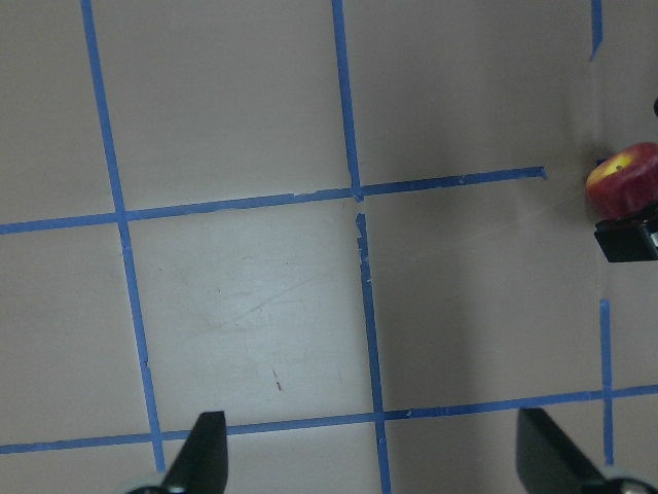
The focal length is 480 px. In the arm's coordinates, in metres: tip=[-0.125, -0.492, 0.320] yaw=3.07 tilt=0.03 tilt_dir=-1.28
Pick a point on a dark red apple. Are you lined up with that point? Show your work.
Dark red apple: at (622, 185)
Going straight down, the gripper lands at: (349, 276)
Gap right in the picture ~ 0.235 m
Gap up in the picture ~ 0.083 m
Picture right, in the arm's axes = (cos(yaw), sin(yaw)) = (cos(3.07), sin(3.07)) = (-0.997, 0.072)
Picture up, in the arm's axes = (-sin(yaw), cos(yaw)) = (-0.072, -0.997)
Move = gap right * picture right + gap up * picture up = 0.235 * (-0.997, 0.072) + 0.083 * (-0.072, -0.997) = (-0.240, -0.066) m
Goal = tip + move = (-0.125, -0.492) + (-0.240, -0.066) = (-0.365, -0.558) m
Distance to move = sqrt((-0.240)**2 + (-0.066)**2) = 0.249 m
Lined up (within 0.02 m)? 0.249 >= 0.02, so no
